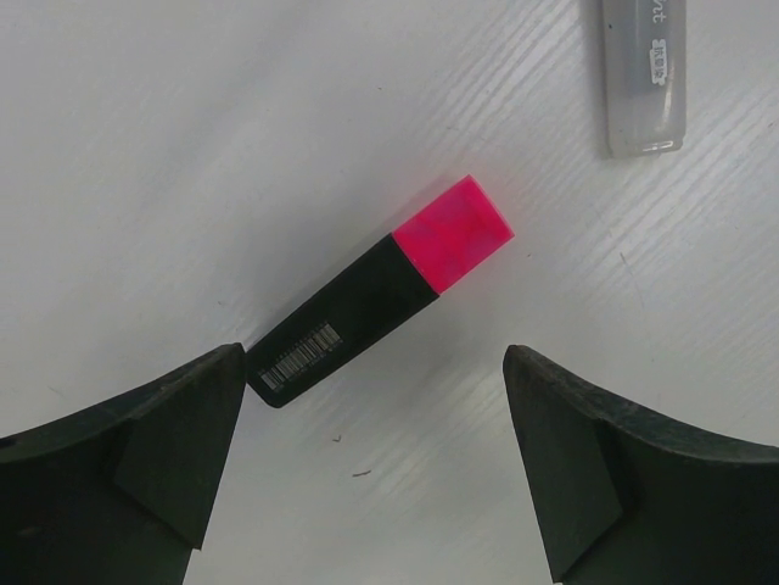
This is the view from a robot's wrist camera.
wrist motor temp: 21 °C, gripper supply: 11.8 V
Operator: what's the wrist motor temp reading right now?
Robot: The wrist motor temperature is 21 °C.
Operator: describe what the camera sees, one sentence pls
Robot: A black and pink highlighter-like object lies between two dark gripper fingers, with part of a translucent, pale item visible at the top right.
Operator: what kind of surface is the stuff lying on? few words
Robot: a white, lightly streaked surface
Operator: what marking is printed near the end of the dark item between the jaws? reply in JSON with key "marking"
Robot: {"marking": "barcode"}
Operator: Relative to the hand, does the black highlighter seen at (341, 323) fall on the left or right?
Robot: Left
